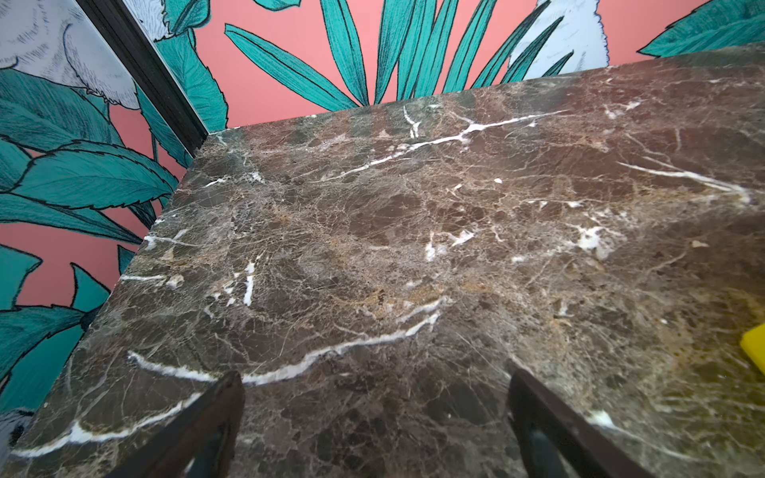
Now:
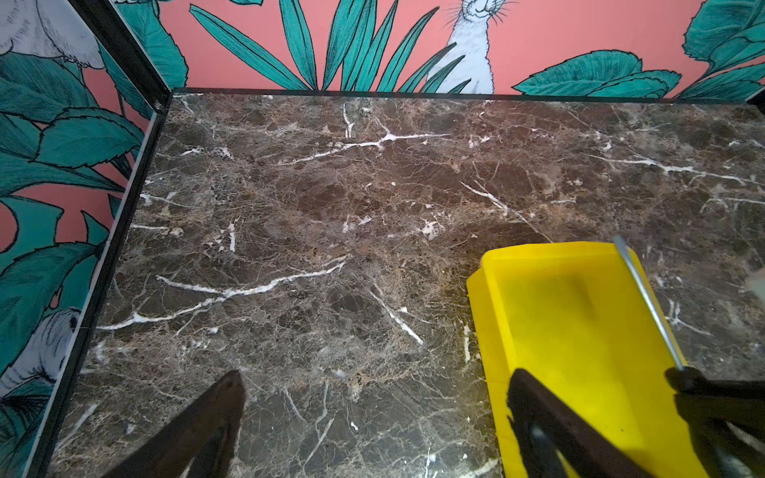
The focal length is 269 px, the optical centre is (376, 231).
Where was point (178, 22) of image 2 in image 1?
[214, 50]
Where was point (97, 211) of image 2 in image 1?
[97, 266]
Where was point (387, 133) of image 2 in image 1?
[471, 123]
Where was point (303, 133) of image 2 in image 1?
[353, 142]
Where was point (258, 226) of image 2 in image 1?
[289, 263]
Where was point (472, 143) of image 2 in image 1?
[613, 113]
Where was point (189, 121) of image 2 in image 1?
[220, 153]
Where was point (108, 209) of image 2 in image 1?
[115, 264]
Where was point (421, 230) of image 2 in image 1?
[575, 243]
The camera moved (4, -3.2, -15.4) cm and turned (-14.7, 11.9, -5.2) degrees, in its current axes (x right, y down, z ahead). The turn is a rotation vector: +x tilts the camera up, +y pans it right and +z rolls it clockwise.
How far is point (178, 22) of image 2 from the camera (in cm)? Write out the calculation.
Same point in image 1: (214, 50)
Lens distortion: small, but non-square pixels can throw off triangulation
Depth ≈ 38.2 cm
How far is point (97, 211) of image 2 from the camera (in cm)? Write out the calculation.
Same point in image 1: (97, 266)
Lens distortion: small
Without the rotation = (97, 266) rotated by (14.7, -11.9, 5.2) degrees = (-58, 160)
Parallax in x = -58 - 97 = -155 px
Pixels from centre = -58 - 376 = -434 px
Depth = (focal length × move right - pixels from centre × move ahead) / parallax = (269 × 4 - (-434) × (-15.4)) / (-155) = (1076 - 6683.6) / (-155) = -5607.6 / (-155) = 36.2 cm
